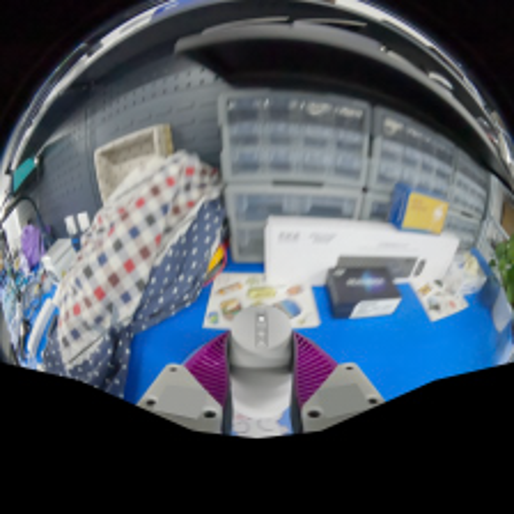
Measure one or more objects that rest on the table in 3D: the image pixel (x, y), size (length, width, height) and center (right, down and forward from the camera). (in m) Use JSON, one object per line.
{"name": "black box", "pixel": [354, 292], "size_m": [0.150, 0.082, 0.053], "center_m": [0.206, 0.076, 0.350]}

